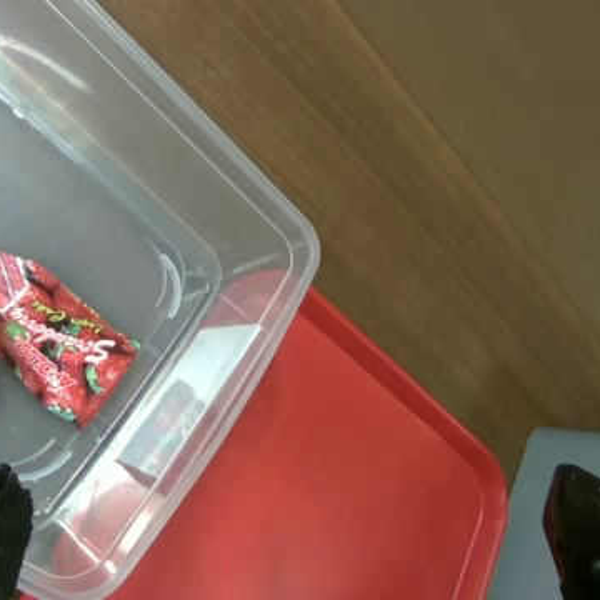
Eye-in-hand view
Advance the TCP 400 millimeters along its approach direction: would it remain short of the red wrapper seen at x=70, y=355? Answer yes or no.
no
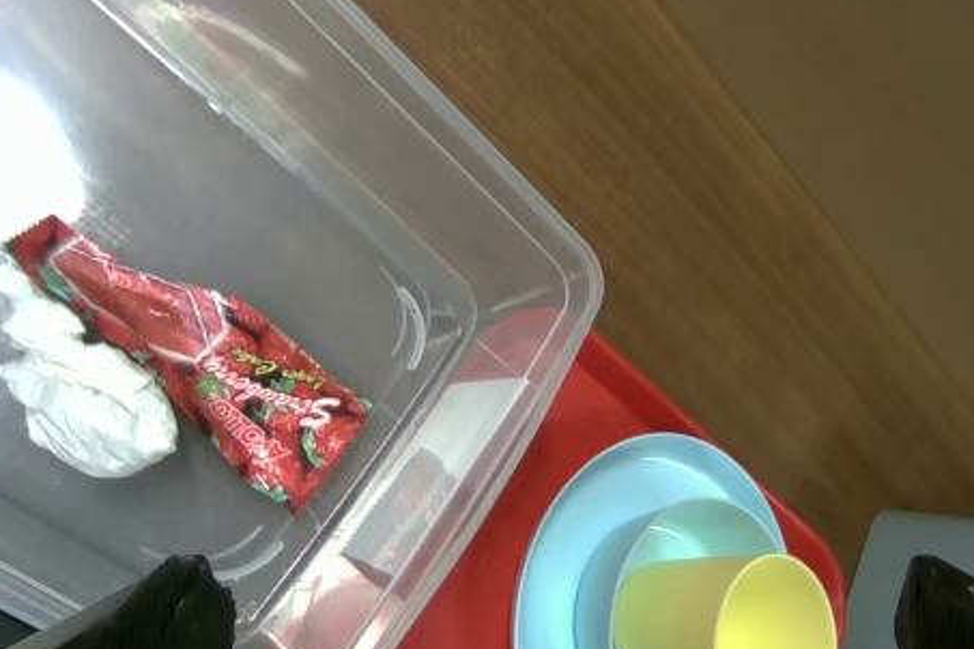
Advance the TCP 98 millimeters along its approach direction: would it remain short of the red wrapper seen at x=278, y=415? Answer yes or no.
yes
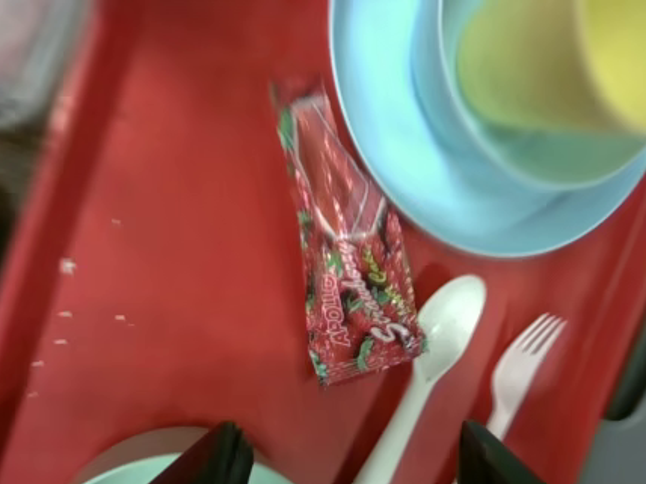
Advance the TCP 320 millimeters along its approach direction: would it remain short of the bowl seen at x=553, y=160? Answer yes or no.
no
